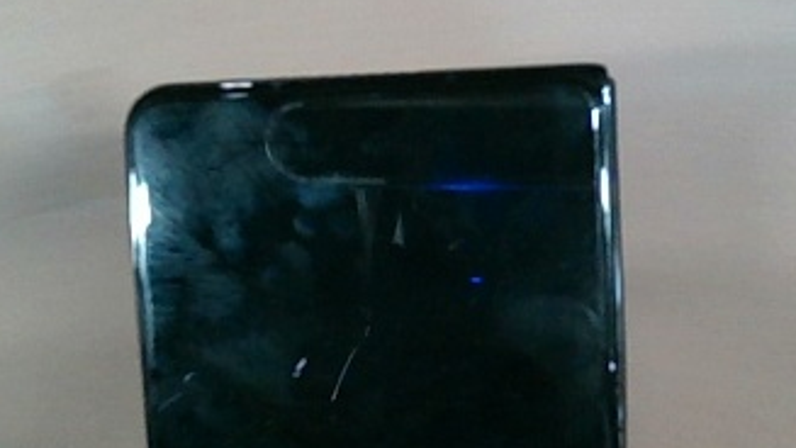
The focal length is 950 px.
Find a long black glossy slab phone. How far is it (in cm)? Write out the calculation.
Location: (378, 259)
Opposite edges: (150, 441), (620, 420)
Size in pixels = sqrt((620 - 150)^2 + (441 - 420)^2) = 470 px
True size ≈ 6.9 cm
Distance = focal length * true size / size in pixels = 950 * 6.9 / 470 = 13.9 cm
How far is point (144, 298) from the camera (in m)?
0.137
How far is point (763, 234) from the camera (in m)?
0.220
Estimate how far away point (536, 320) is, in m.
0.132
